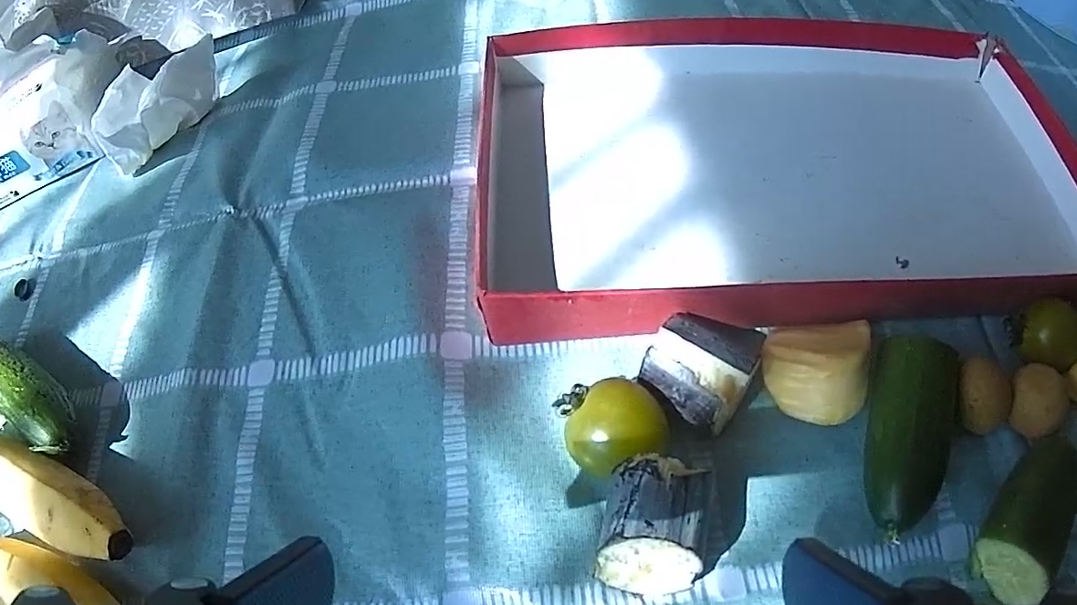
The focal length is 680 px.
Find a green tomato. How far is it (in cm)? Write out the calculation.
Pixel: (614, 424)
Endpoints: (564, 441), (660, 404)
Apparent span = sqrt((660 - 564)**2 + (441 - 404)**2) = 103 px
Physical span ~ 3.5 cm
Distance = focal length * physical span / apparent span = 680 * 3.5 / 103 = 23.1 cm
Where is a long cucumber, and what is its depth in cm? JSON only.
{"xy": [906, 427], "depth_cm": 21.6}
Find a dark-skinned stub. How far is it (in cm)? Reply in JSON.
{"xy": [659, 523], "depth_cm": 19.8}
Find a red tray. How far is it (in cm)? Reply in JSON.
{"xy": [634, 328], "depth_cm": 25.9}
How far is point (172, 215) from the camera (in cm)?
33.7
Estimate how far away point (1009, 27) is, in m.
0.402
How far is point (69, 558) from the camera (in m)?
0.221
